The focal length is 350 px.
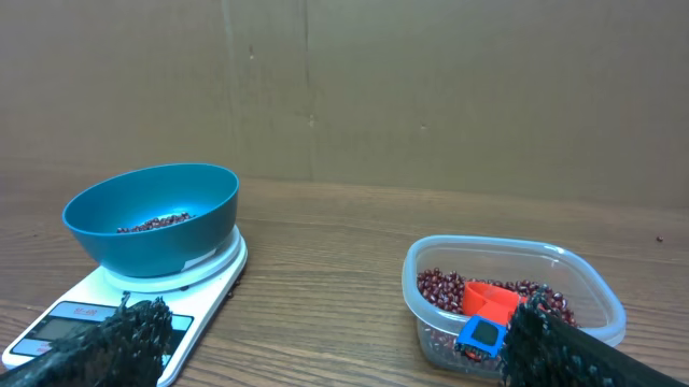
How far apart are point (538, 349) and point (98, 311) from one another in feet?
1.233

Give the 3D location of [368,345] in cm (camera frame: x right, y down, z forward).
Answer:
(2.5, 13.9, 31.5)

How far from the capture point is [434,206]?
563 millimetres

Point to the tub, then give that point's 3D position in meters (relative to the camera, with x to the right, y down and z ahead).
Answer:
[444,319], at (0.073, 0.092, 0.249)

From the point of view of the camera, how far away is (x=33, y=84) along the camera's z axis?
0.696 metres

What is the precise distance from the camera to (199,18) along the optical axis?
577 mm

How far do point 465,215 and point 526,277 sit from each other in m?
0.208

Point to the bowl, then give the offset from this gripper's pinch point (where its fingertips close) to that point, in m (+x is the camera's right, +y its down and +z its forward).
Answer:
(151, 218), offset (-0.237, -0.001, 0.339)

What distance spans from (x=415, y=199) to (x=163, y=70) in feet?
1.654

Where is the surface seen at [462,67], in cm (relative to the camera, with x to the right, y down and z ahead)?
(18.3, -18.9, 52.7)

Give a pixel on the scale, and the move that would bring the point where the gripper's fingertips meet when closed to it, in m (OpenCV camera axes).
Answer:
(102, 306), offset (-0.228, 0.075, 0.236)

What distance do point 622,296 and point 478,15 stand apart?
0.399m

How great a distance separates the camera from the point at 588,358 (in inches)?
2.61

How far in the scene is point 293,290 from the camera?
1.254 ft

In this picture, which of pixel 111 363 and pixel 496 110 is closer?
pixel 111 363

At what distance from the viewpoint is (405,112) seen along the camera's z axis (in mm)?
572

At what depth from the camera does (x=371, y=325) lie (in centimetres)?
33.8

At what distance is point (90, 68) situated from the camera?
655mm

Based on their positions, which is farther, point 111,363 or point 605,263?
point 605,263

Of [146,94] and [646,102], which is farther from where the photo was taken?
[146,94]
